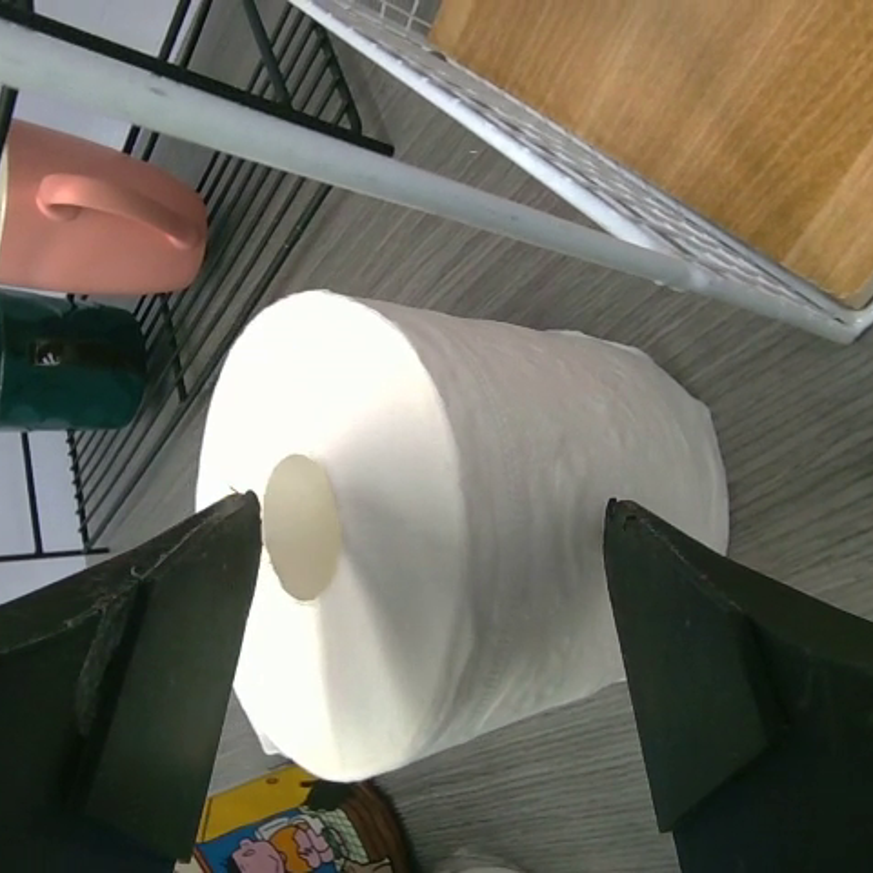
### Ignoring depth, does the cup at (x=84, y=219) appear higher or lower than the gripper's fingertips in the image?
higher

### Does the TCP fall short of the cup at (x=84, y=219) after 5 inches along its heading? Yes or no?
yes

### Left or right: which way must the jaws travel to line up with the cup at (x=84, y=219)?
left

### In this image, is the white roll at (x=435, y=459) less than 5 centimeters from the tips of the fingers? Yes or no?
yes

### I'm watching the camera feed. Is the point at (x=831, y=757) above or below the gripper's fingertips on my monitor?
below

